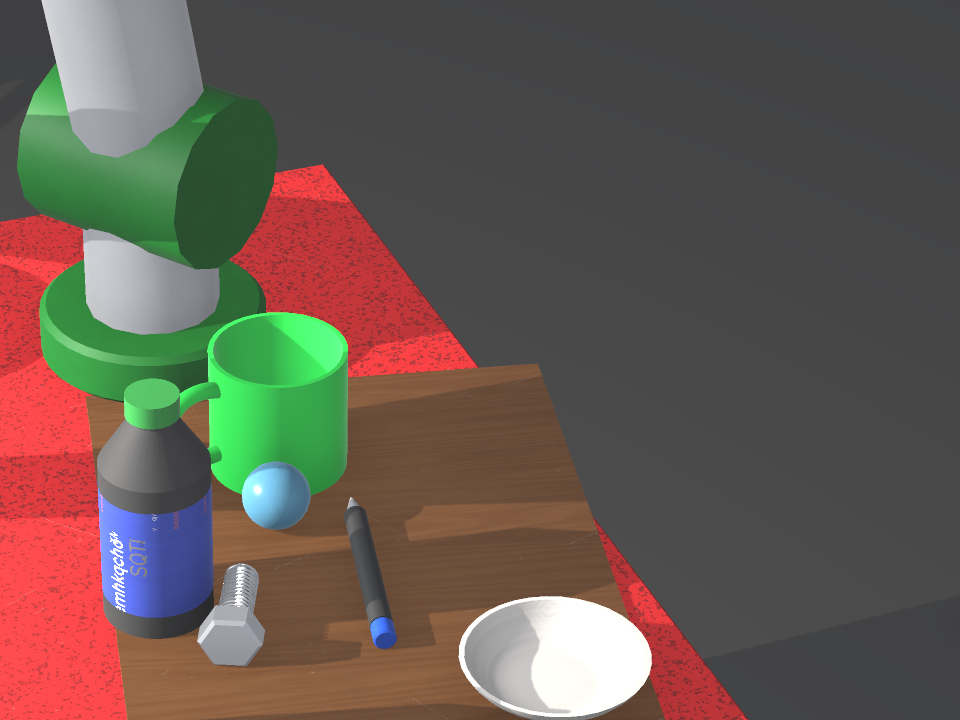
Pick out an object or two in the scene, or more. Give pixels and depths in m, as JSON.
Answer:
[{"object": "mug", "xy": [276, 412], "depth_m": 1.767}, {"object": "bolt", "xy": [233, 620], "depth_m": 1.653}]

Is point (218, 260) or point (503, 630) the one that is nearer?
point (503, 630)

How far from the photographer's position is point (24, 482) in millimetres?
1814

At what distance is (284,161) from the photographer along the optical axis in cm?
367.6

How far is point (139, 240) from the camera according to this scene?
1.834 metres

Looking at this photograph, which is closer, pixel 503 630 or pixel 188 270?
pixel 503 630

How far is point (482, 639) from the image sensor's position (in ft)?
5.488

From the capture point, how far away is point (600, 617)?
66.43 inches

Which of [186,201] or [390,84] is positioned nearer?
[186,201]

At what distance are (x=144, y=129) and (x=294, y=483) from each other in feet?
0.755

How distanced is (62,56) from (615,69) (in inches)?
85.82

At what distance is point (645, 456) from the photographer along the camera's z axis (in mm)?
3173

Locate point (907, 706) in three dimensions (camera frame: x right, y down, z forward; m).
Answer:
(0.400, 0.324, 2.841)

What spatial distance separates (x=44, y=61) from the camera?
3.875 m

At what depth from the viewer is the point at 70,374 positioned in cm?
188.7

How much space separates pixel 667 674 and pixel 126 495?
1.030 feet

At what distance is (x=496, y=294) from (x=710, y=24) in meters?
0.752

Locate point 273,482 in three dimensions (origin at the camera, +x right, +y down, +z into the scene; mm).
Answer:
(-119, 71, 1753)
